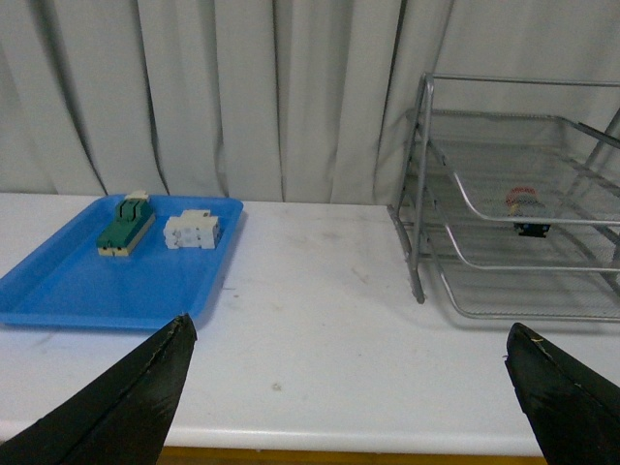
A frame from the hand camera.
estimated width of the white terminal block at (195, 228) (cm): 8.4
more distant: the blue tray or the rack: rack
